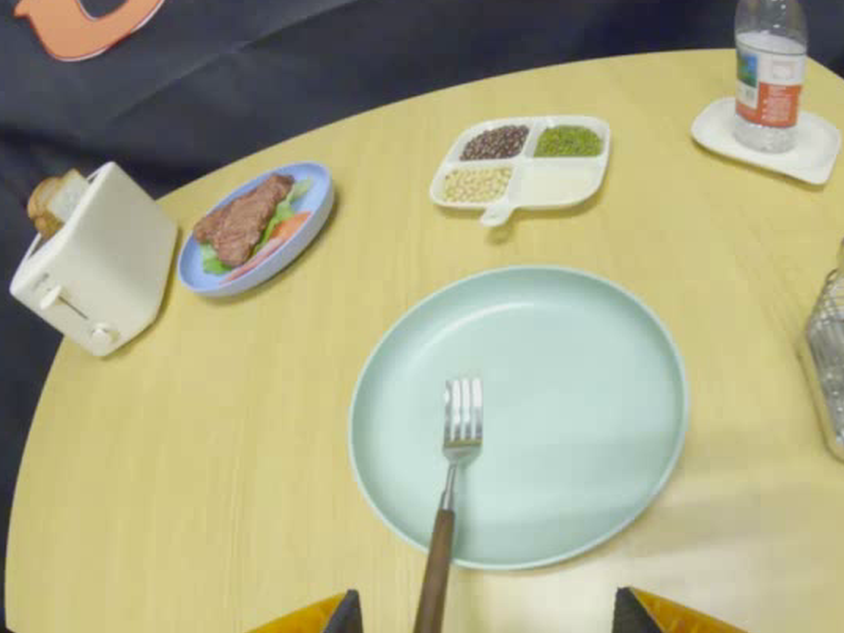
width of the plate in scene - 20 cm
the fork camera range - 25 cm
Distance (the plate at x=578, y=351, the fork at x=447, y=512) - 14 cm
